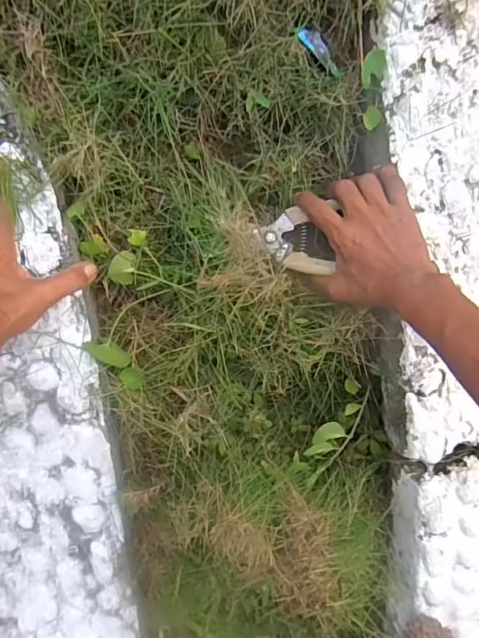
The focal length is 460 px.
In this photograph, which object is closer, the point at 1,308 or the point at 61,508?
the point at 1,308

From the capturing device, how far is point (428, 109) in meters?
0.418

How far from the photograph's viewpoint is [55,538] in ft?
1.535

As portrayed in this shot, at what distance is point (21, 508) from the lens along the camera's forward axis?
1.502 ft

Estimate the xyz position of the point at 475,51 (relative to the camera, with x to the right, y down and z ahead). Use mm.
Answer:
(217, -246, 424)

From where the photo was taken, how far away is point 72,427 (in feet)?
1.461

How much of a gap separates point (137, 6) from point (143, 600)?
0.587m

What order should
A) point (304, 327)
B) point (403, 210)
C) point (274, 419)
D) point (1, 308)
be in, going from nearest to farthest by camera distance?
point (1, 308), point (403, 210), point (304, 327), point (274, 419)

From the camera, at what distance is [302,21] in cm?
41.4

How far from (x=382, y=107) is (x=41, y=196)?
1.041ft

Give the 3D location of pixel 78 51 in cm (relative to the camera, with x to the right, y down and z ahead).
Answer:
(-13.7, -22.8, 39.3)

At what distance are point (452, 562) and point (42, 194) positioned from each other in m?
0.538

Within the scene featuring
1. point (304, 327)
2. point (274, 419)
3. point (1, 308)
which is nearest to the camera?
point (1, 308)

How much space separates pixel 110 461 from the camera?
1.519ft

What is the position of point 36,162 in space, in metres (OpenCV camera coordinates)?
(-0.177, -0.136, 0.402)

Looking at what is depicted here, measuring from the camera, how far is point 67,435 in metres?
0.447

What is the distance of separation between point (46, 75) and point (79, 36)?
0.140ft

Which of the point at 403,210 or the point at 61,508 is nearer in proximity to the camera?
the point at 403,210

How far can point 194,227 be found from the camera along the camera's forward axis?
449 mm

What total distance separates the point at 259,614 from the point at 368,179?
53.7 cm

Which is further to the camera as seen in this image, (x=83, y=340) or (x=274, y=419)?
(x=274, y=419)

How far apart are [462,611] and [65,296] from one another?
0.537 m

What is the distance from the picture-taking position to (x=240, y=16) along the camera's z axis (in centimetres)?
40.3
